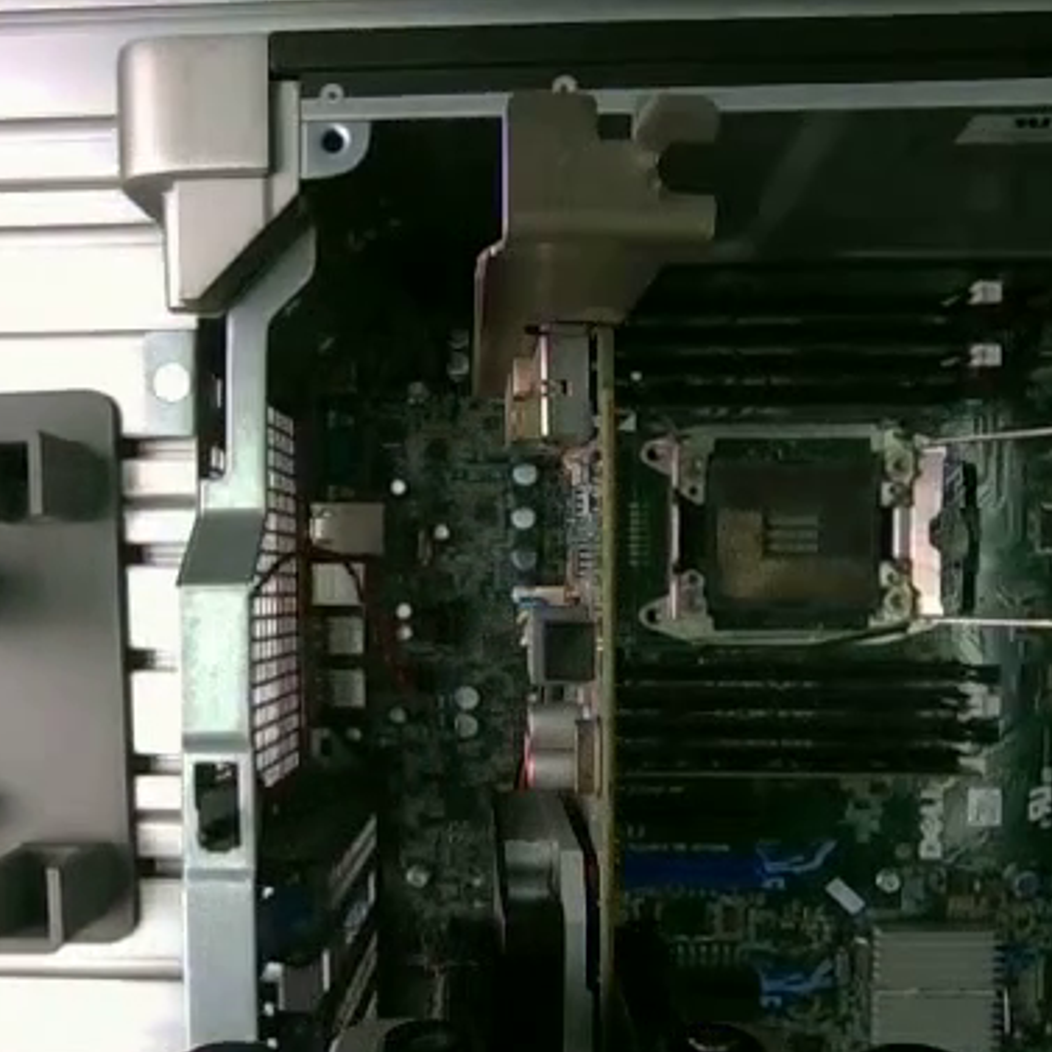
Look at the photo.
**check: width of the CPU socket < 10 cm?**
yes

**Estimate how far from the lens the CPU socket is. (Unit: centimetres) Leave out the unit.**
38.0

